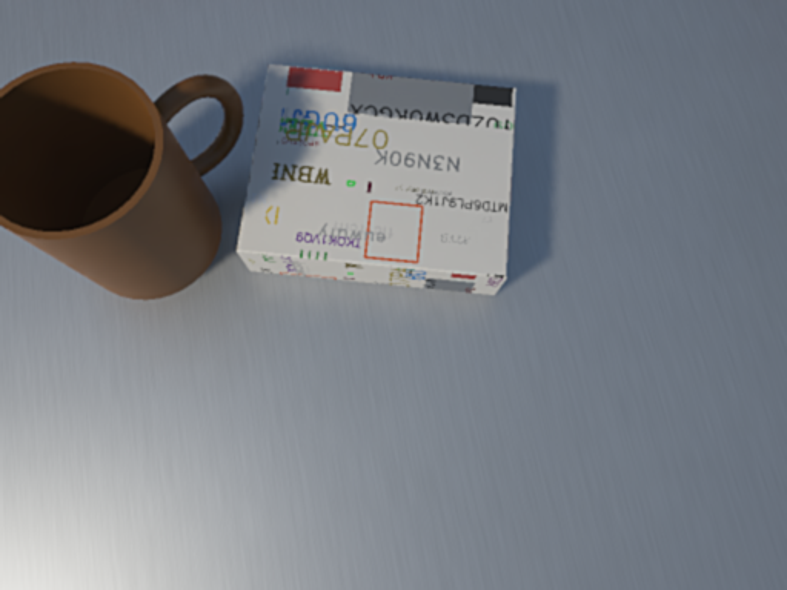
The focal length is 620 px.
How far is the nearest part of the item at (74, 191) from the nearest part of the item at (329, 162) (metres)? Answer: 0.007
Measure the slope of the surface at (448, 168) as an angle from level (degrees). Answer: 0
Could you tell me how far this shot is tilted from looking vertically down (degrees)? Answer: 14
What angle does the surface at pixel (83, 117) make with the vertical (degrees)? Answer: 0
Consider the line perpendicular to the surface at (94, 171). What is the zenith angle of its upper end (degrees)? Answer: 90
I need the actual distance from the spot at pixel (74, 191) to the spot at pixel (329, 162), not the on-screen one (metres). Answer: 0.131
